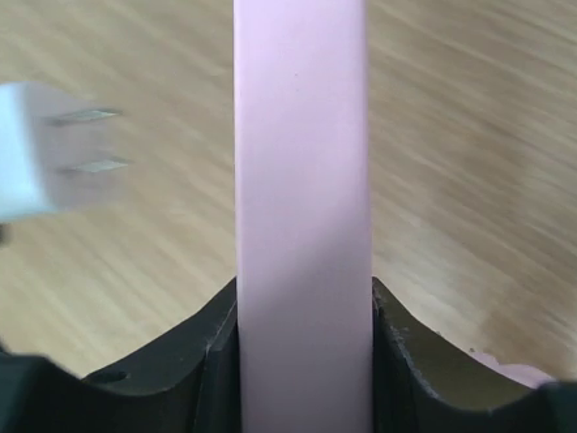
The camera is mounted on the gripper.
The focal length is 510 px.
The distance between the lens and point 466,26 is 23.4cm.
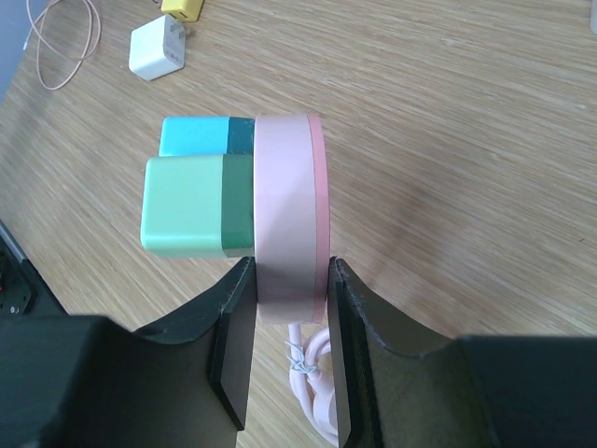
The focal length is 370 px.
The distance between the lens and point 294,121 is 14.9cm.
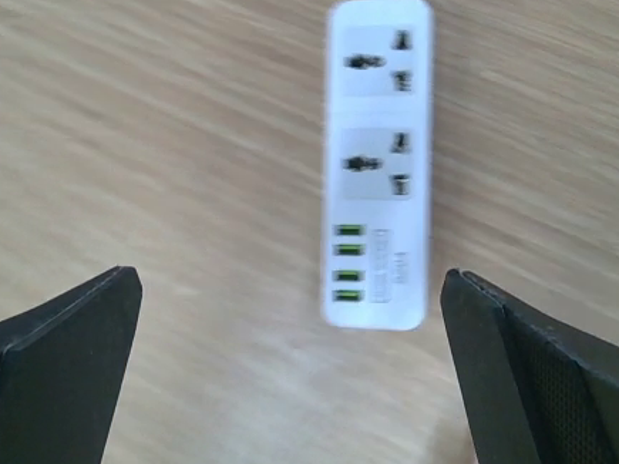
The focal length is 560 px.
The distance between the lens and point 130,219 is 31.7cm.
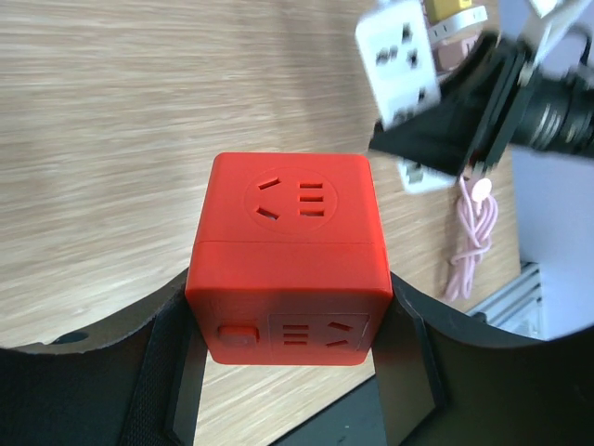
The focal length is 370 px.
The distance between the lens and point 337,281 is 10.1cm.
